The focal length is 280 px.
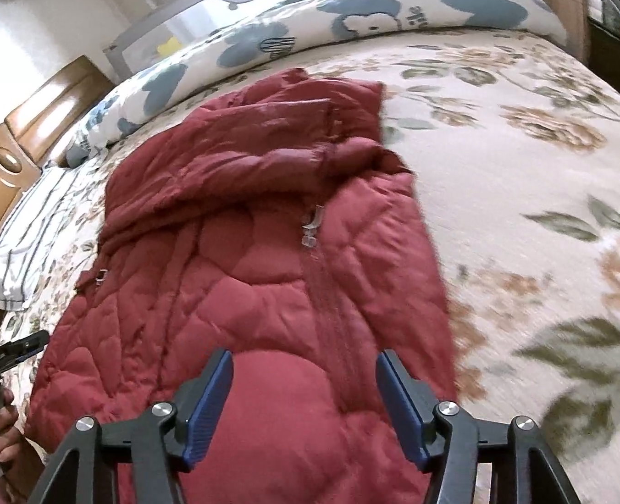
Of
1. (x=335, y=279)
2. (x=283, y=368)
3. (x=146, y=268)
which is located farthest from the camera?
(x=146, y=268)

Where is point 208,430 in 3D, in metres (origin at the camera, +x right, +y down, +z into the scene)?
(-0.033, 0.057, 0.074)

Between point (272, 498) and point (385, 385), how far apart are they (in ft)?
0.287

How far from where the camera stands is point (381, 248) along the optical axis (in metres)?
0.184

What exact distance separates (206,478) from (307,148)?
0.895 feet

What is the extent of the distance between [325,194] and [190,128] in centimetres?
20.5

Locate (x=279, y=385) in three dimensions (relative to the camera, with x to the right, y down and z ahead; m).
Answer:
(-0.018, 0.077, 0.150)

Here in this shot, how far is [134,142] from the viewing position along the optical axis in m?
0.766

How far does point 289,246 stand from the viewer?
0.233 m

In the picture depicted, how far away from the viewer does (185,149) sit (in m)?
0.306

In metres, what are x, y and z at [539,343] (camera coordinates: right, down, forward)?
(0.156, 0.056, 0.136)

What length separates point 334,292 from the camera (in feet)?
0.610

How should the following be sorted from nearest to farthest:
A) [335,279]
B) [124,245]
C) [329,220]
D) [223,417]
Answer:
[223,417], [335,279], [329,220], [124,245]

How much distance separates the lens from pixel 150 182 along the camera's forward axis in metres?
0.310

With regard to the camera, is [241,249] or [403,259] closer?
[403,259]

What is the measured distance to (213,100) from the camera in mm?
474

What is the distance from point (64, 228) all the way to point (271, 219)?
0.841 metres

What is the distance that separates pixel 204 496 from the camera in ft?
0.341

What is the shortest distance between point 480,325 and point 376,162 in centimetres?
17.5

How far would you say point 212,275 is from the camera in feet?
0.778

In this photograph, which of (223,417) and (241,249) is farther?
(241,249)

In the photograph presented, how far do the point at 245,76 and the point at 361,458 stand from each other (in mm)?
883

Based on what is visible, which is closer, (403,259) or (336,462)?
(336,462)
